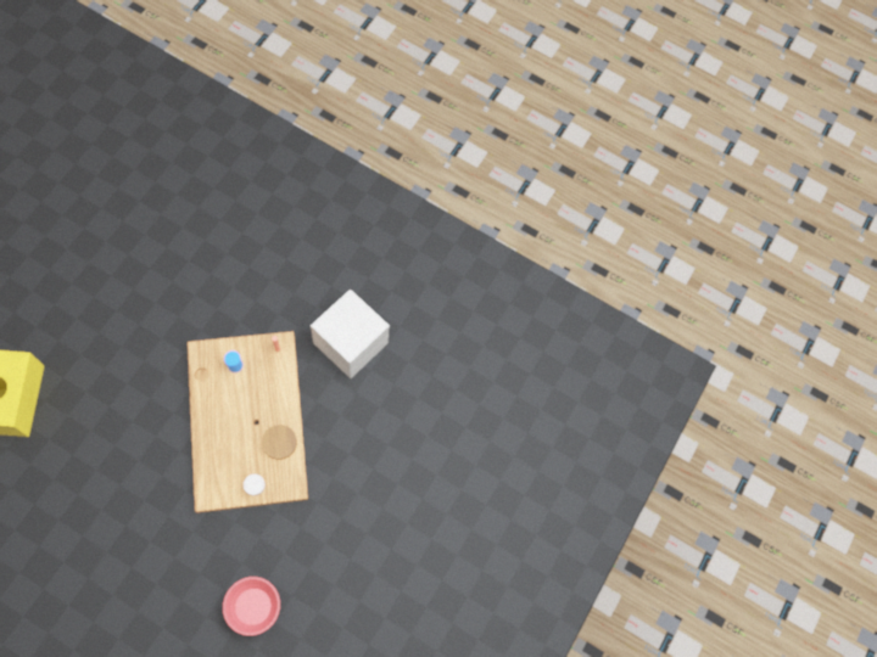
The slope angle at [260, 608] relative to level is 0°.
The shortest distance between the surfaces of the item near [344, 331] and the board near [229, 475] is 2 cm.
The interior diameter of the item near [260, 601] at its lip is 5 cm.
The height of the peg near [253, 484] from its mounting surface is 1 cm.
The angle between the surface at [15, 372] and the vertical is 90°.
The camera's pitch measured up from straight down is 20°.
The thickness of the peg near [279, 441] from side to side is 3 cm.
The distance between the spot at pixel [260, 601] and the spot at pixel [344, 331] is 27 cm.
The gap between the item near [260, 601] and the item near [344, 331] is 22 cm.
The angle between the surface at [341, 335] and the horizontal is 0°.
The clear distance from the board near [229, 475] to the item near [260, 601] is 7 cm.
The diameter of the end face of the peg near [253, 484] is 2 cm.
